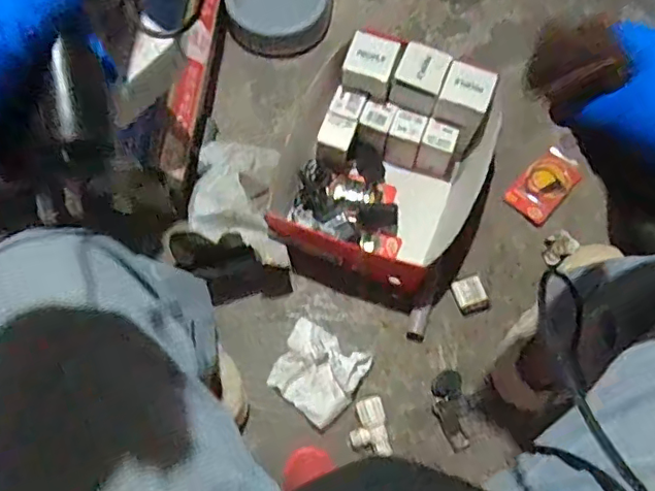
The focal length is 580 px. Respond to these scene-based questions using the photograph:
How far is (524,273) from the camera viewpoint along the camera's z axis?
82.0 centimetres

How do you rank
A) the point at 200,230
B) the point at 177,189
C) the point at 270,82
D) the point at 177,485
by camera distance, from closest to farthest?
the point at 177,485 < the point at 200,230 < the point at 177,189 < the point at 270,82

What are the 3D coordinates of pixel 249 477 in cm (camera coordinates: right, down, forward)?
(-5.5, 16.3, 40.6)

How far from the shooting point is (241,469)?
40.4 centimetres

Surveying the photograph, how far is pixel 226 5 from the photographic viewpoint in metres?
0.892

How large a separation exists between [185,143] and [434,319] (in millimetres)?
414

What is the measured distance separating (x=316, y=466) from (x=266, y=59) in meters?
0.614

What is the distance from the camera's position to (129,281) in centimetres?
41.7

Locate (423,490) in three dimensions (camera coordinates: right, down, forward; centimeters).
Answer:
(5.9, 15.1, 35.4)

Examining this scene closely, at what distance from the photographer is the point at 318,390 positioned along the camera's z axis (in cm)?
76.1

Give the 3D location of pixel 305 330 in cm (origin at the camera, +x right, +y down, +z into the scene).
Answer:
(-2.9, 11.5, 78.2)

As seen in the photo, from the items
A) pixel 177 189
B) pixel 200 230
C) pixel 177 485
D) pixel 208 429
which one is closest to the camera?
pixel 177 485

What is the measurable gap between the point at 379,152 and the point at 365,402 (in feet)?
1.188

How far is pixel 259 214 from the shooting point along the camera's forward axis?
76.3 centimetres

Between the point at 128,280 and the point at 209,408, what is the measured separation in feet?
0.358

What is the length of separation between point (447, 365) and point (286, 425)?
0.228 m

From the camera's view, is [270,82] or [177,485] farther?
[270,82]

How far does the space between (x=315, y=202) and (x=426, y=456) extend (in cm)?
37.3

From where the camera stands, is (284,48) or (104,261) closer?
(104,261)

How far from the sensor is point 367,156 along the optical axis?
868 mm

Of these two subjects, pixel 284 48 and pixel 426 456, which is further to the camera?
pixel 284 48

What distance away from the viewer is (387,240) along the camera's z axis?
823 millimetres

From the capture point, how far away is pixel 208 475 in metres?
0.377
